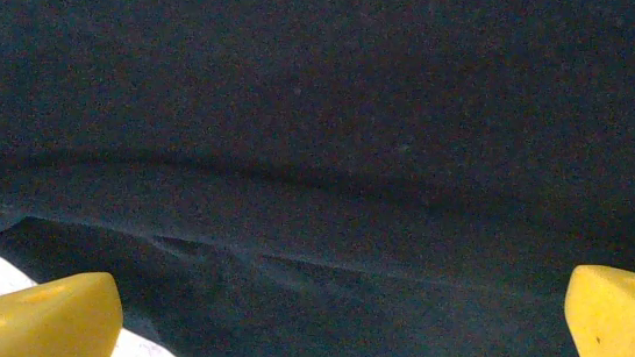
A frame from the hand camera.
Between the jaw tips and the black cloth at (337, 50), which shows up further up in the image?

the black cloth at (337, 50)

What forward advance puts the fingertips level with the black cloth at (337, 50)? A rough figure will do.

approx. 11cm

